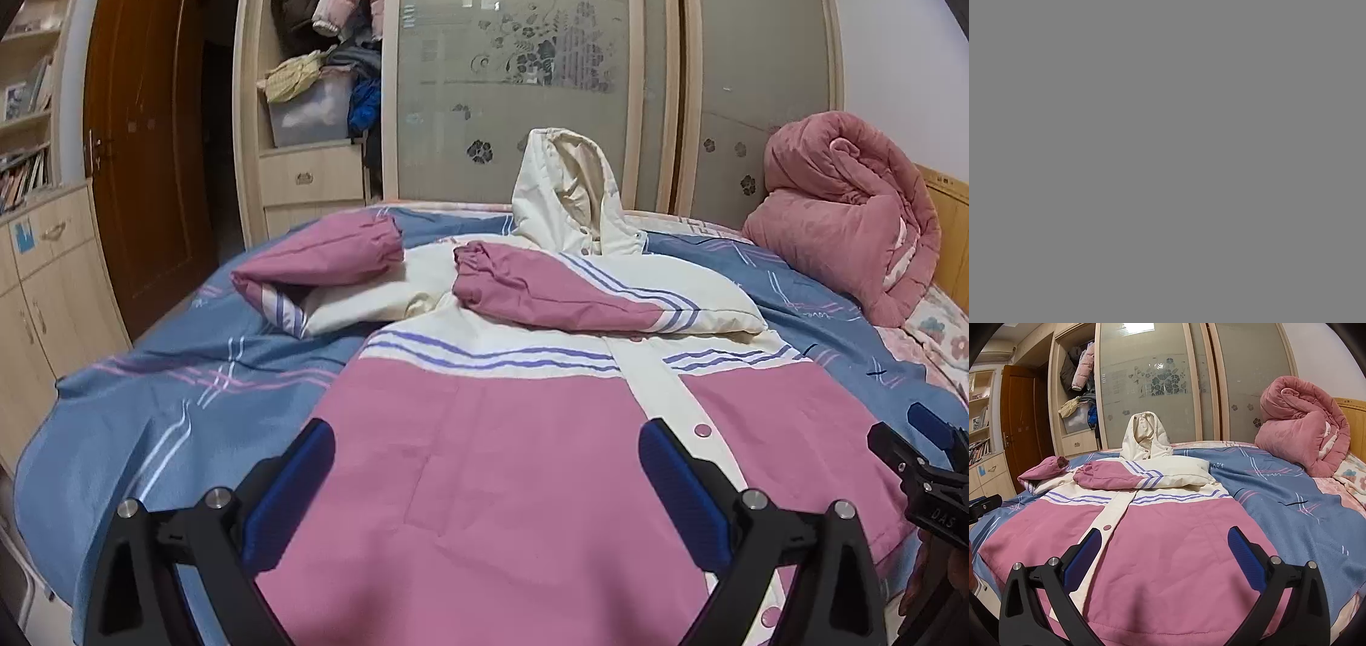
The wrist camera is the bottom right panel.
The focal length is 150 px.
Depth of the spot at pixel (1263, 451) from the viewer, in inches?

About 29.4 inches.

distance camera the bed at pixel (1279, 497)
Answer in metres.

The bed at pixel (1279, 497) sits about 0.301 metres away.

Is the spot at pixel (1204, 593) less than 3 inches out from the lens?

no

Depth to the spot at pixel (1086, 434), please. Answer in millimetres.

The spot at pixel (1086, 434) sits about 1225 millimetres away.

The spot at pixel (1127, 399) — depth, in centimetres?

About 104.1 centimetres.

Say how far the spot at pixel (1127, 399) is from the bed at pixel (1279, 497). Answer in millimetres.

I'd say 1170 millimetres.

